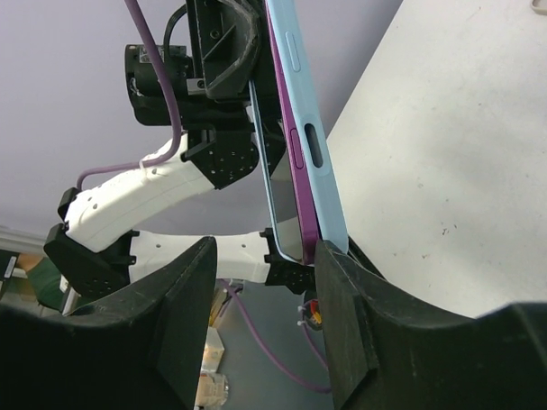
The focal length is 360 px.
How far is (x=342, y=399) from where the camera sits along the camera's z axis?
0.307ft

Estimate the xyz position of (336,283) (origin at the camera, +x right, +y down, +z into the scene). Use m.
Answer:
(0.018, 0.022, 0.102)

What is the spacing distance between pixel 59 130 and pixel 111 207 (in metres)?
0.331

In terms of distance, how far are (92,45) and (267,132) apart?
52.0 centimetres

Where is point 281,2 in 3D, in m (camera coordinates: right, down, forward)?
(0.004, -0.091, 0.156)

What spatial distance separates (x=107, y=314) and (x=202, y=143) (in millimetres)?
307

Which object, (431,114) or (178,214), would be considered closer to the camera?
(431,114)

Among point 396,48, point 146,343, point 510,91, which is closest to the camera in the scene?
point 146,343

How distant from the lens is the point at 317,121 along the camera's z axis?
0.152m

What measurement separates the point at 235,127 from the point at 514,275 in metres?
0.329

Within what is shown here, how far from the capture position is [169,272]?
0.101m

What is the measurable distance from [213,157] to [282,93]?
8.54 inches

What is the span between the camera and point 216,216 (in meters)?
0.840

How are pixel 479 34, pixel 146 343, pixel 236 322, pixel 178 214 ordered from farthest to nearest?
pixel 236 322, pixel 178 214, pixel 479 34, pixel 146 343

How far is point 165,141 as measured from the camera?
0.692 meters

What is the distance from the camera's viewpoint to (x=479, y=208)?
0.425m

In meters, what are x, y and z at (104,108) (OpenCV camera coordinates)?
(-0.304, -0.173, 0.630)

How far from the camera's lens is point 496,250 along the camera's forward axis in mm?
395

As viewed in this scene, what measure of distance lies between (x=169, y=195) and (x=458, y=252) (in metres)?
0.352

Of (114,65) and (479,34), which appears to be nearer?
(479,34)

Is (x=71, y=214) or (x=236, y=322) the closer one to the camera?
(x=71, y=214)

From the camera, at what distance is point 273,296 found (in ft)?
2.530

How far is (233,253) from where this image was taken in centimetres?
51.2
